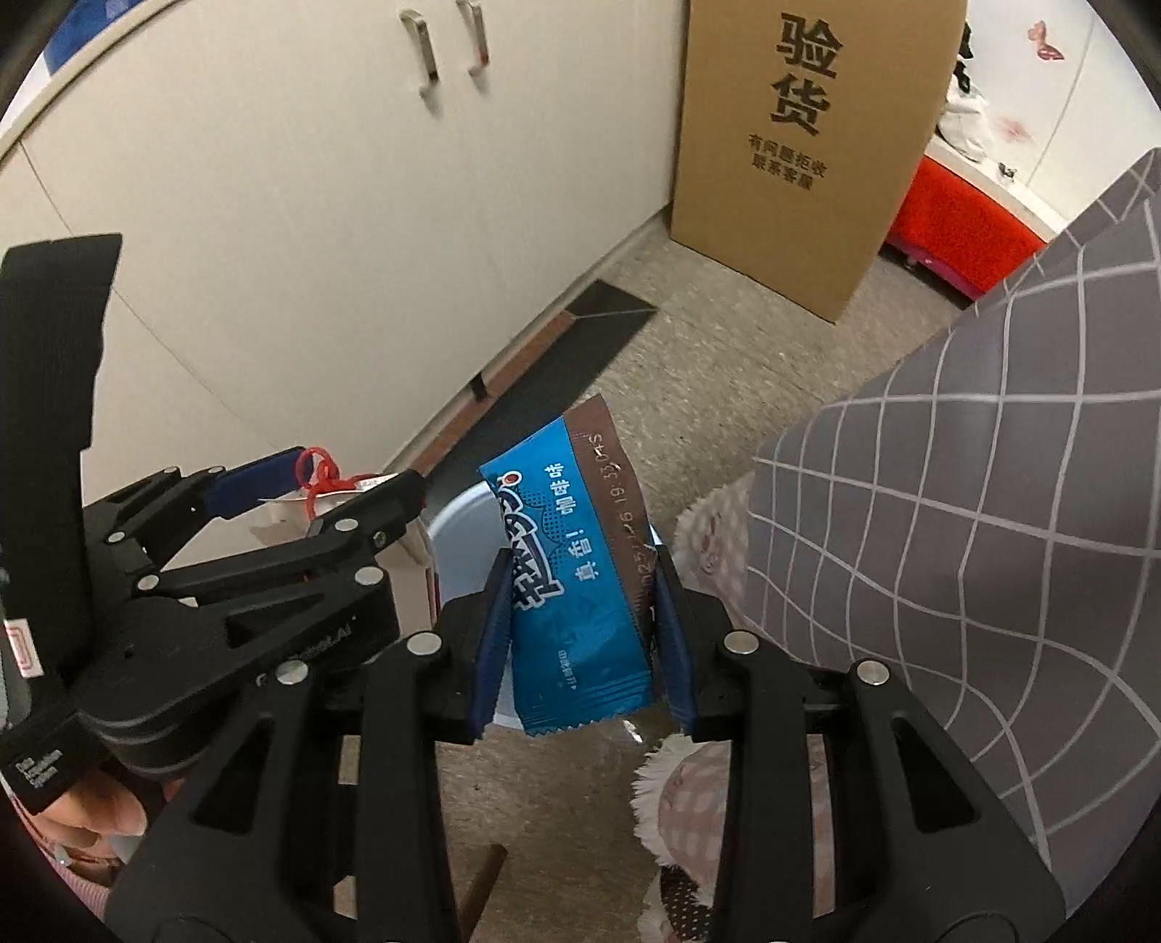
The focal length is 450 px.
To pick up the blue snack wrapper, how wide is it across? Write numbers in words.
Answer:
Thirty-six millimetres.
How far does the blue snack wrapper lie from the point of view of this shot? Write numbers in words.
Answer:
Ninety-nine millimetres.
